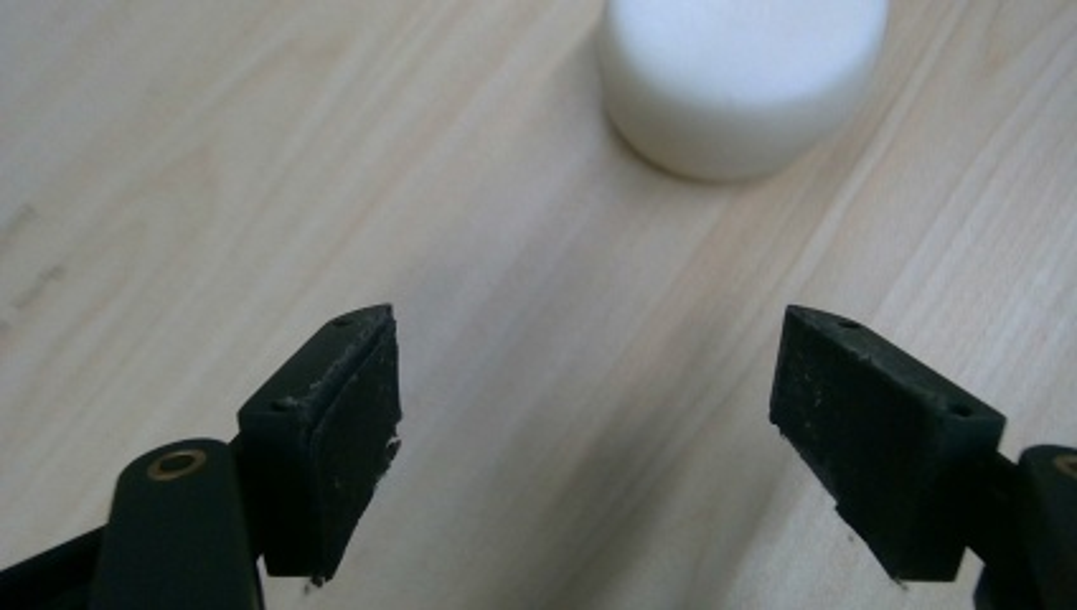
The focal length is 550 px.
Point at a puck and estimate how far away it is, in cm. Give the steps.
Pixel: (742, 77)
Edge pixels: (605, 91), (862, 91)
Apparent span = 862 − 605 = 257 px
Actual span ≈ 5.8 cm
Distance from the camera = focal length × actual span ÷ apparent span = 550 × 5.8 ÷ 257 = 12.4 cm
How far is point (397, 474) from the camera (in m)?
0.141
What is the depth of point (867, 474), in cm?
7.6
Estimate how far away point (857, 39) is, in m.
0.119
